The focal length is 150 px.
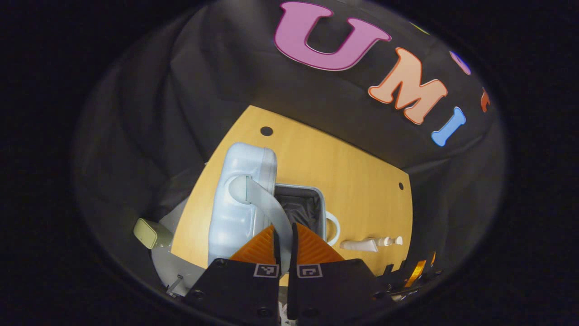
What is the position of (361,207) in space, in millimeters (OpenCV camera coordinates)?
(272, 177, 474)

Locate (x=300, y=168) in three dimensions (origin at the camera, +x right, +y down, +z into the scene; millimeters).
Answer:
(40, 12, 497)

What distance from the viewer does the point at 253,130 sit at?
0.529 metres

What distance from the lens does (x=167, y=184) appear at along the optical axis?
735mm

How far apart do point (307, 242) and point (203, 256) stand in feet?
1.149

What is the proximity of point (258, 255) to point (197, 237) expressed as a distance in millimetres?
333

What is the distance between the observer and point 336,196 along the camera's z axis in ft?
1.543

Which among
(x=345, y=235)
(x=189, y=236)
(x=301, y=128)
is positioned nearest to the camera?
(x=189, y=236)

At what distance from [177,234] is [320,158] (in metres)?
0.561

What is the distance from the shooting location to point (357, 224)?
0.434 m

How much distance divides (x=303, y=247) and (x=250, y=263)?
46 mm

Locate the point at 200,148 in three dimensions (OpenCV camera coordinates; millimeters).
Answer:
(-608, -131, 857)

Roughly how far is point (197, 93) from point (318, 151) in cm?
63.0

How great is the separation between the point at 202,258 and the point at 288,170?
414 millimetres

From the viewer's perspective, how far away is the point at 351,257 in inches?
14.27

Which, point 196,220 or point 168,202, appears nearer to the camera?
point 196,220

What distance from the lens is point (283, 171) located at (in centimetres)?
47.6

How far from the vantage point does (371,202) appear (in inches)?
19.47

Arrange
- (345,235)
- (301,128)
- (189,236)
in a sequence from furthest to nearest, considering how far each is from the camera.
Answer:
(301,128)
(345,235)
(189,236)

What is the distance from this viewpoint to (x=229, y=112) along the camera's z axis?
0.680 m

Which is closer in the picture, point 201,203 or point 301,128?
point 201,203

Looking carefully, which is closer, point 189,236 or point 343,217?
point 189,236

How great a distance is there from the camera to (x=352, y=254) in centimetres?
37.0
